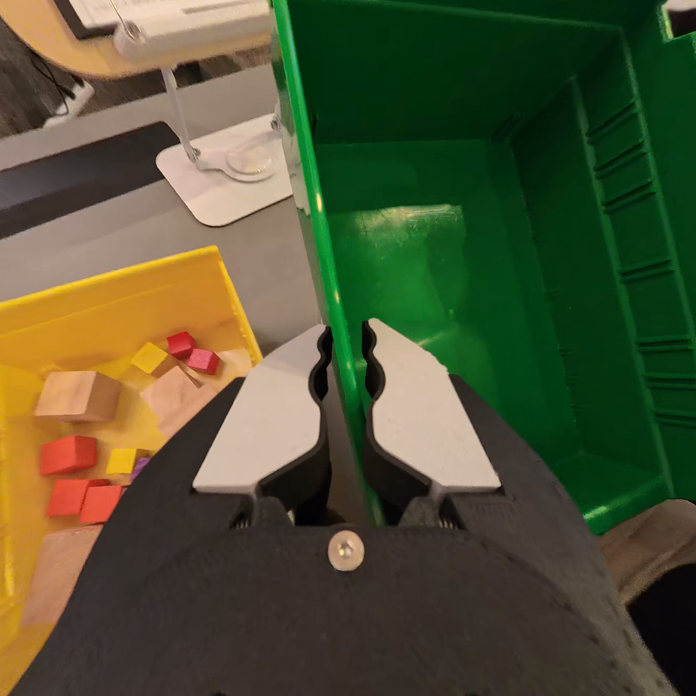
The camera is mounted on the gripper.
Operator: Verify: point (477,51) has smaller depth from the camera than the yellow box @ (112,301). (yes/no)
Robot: yes
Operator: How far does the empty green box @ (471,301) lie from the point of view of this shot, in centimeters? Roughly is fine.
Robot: roughly 22 cm
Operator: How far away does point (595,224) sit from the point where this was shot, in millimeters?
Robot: roughly 193 mm
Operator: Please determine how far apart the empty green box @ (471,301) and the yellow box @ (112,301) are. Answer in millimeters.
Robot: roughly 292 mm
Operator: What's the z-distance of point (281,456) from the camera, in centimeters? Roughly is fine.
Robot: roughly 7 cm
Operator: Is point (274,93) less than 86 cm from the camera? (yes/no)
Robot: yes
